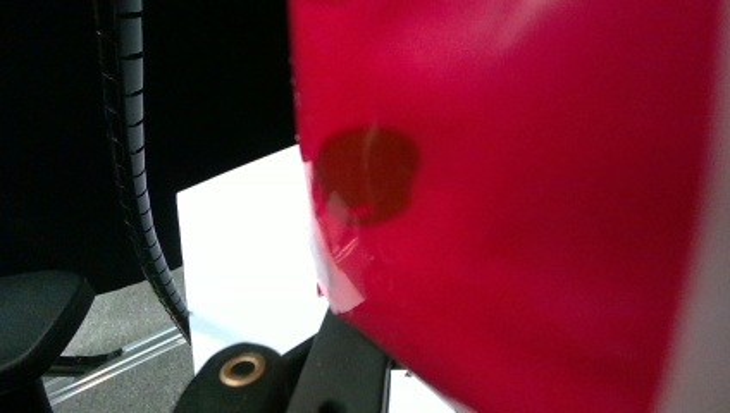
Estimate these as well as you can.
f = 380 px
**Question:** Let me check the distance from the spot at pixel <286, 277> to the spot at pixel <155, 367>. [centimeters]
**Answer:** Taking depth into account, the spot at pixel <286, 277> and the spot at pixel <155, 367> are 106.9 cm apart.

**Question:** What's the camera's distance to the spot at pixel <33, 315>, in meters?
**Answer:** The camera is separated from the spot at pixel <33, 315> by 0.233 m.

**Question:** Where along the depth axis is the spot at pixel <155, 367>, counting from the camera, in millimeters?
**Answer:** In this image, the depth of the spot at pixel <155, 367> is roughly 1066 mm.

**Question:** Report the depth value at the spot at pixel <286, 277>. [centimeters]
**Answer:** The estimated depth of the spot at pixel <286, 277> from the camera is 24.8 cm.

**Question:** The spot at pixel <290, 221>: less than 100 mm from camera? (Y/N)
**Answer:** N

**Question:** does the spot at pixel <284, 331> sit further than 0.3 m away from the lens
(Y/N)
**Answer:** N

